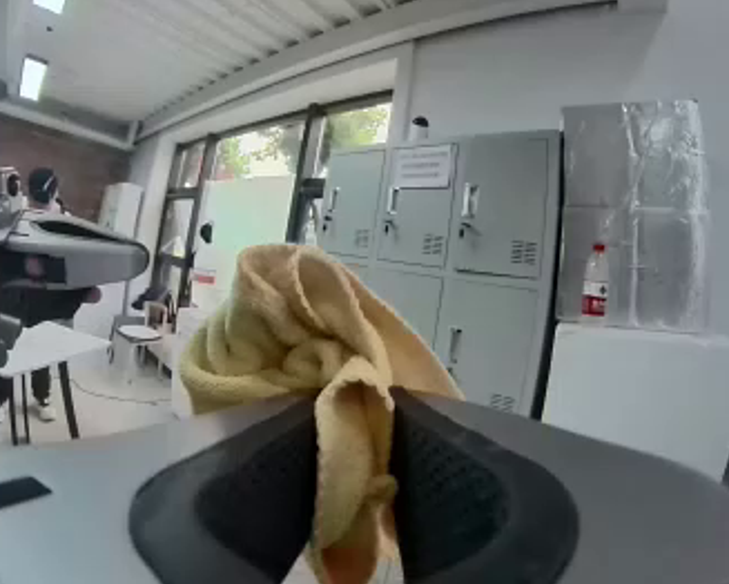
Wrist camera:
Operator: What's the depth to the spot at pixel (x=342, y=76)?
Robot: approx. 199 cm
Operator: Estimate the distance from the camera to the spot at pixel (x=157, y=208).
Robot: approx. 395 cm
Operator: does the camera sit more than 70 cm from the spot at pixel (x=429, y=39)
Return a boolean.
Robot: true
Operator: Say which is more distant from the camera: the spot at pixel (x=163, y=210) or the spot at pixel (x=467, y=67).
Robot: the spot at pixel (x=163, y=210)
Operator: Okay, the spot at pixel (x=108, y=112) versus the spot at pixel (x=513, y=5): which one's closer to the camera?
Robot: the spot at pixel (x=513, y=5)
Operator: what's the real distance the spot at pixel (x=467, y=67) to the spot at pixel (x=342, y=76)
Robot: approx. 93 cm
